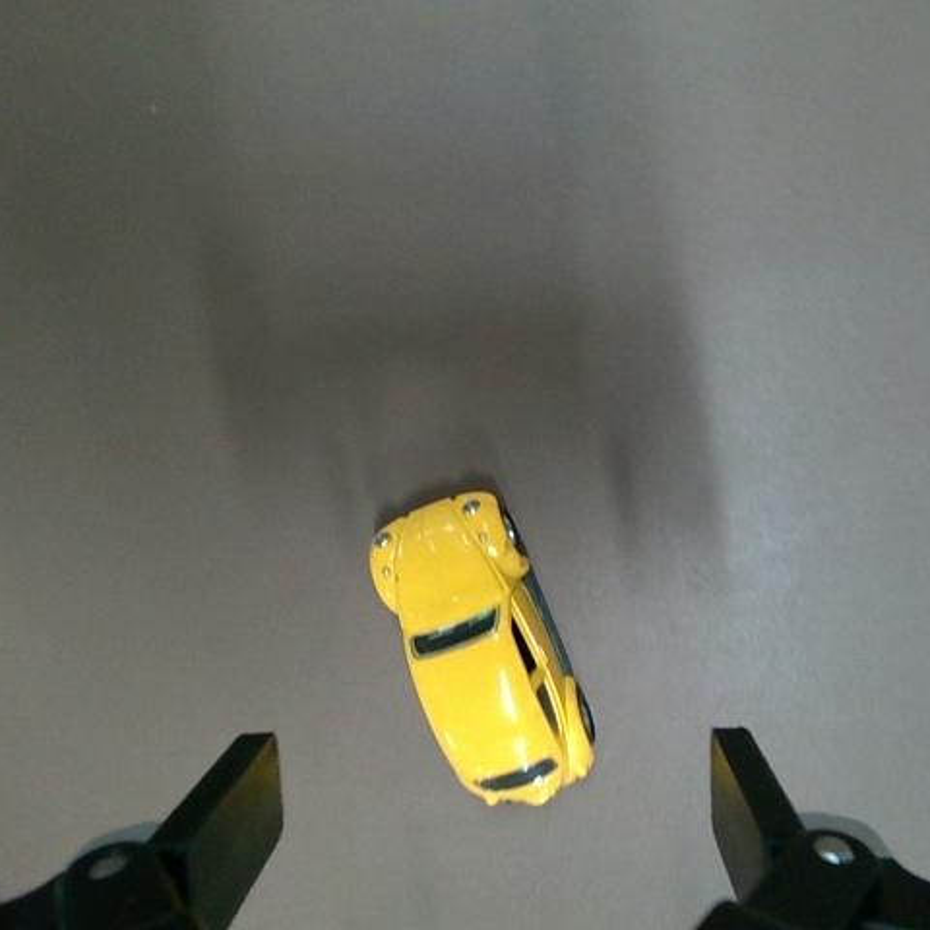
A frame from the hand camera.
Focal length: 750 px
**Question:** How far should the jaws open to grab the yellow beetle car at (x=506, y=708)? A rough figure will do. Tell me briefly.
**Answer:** About 0.05 m, judging by the image.

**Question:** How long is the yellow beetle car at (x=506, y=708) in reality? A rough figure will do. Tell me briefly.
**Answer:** Approximately 0.10 m.

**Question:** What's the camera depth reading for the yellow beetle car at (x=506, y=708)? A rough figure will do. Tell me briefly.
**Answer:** The camera is 0.22 m from the yellow beetle car at (x=506, y=708).

